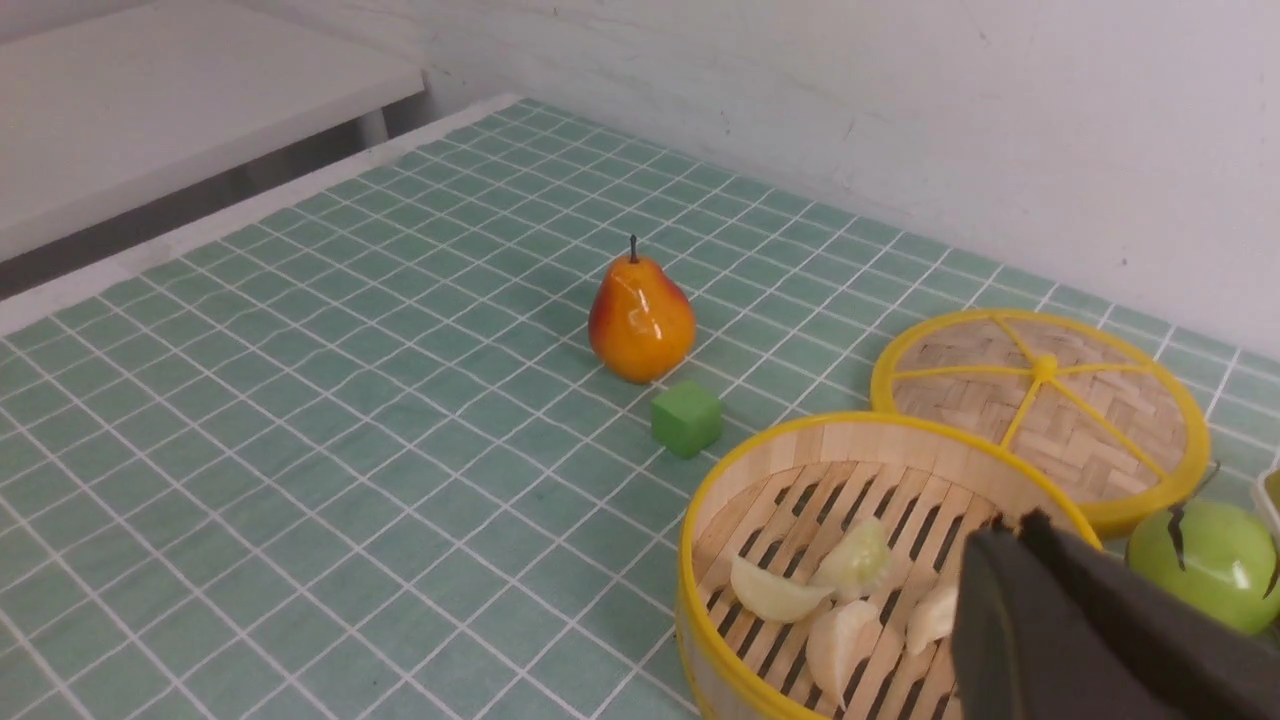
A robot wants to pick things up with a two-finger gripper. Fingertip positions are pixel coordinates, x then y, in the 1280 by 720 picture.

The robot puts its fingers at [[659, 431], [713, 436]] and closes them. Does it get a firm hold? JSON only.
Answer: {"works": false, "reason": "too_narrow"}

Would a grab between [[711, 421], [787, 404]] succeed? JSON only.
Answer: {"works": false, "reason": "finger_hits_object"}

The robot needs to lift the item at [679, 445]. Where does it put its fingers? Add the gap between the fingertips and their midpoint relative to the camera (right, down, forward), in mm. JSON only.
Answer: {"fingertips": [[643, 431], [730, 437]], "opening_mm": 61, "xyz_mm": [19, 41, 637]}

